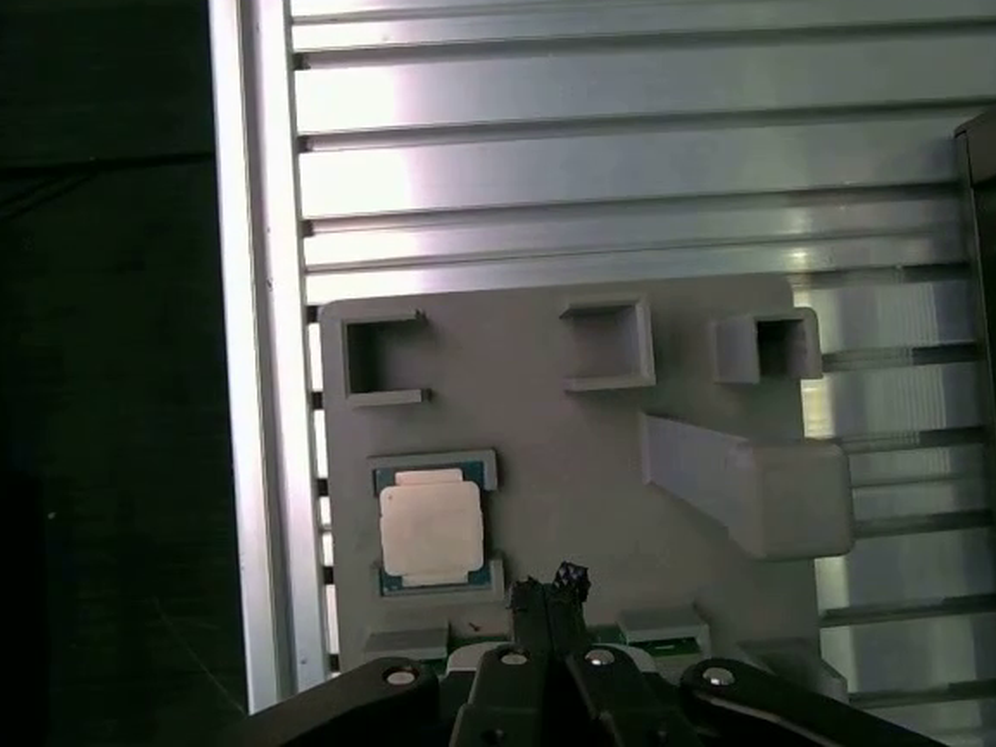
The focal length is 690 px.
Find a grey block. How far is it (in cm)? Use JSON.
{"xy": [782, 497], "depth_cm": 17.3}
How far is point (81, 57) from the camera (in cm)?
116.4
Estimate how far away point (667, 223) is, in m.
0.32
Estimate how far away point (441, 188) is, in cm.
32.1
